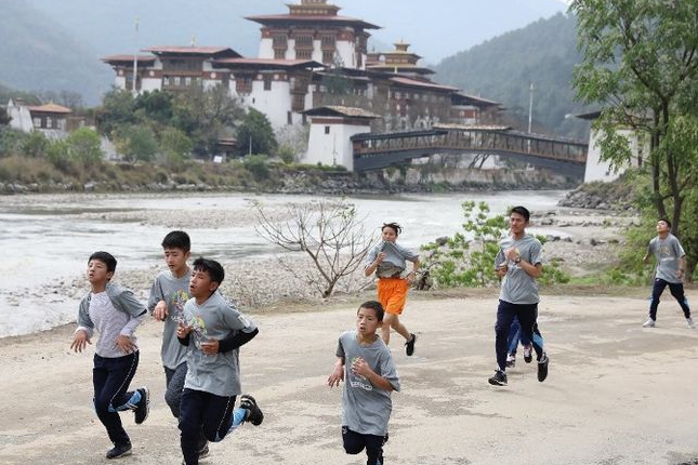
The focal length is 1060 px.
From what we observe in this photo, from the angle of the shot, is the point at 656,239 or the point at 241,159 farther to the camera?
the point at 241,159

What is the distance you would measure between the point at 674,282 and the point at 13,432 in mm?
7755

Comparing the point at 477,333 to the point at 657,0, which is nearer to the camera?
the point at 477,333

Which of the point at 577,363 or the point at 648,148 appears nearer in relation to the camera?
the point at 577,363

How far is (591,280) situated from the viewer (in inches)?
817

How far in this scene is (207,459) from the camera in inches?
253

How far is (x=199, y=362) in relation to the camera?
5670 mm

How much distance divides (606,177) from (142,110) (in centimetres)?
3176

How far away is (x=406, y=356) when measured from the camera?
10.0 metres

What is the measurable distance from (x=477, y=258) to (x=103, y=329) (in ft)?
43.5

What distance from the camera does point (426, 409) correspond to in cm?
783

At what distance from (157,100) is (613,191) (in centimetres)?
3185

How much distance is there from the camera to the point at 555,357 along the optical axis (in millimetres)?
10194

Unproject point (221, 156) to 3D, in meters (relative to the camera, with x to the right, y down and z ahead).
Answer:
(-9.00, -5.38, 74.42)

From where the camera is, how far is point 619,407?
8.16 meters

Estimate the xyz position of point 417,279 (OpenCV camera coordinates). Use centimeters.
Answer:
(110, 76, 1697)

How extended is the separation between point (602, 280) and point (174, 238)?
15136mm

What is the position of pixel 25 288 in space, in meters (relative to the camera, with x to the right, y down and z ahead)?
(-6.70, 1.15, 21.78)

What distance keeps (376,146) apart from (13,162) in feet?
98.4

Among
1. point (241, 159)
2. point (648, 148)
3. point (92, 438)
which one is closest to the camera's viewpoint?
point (92, 438)

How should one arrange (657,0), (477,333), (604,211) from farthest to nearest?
1. (604,211)
2. (657,0)
3. (477,333)

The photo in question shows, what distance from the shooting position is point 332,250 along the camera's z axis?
30539mm

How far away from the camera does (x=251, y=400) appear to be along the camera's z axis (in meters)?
6.06
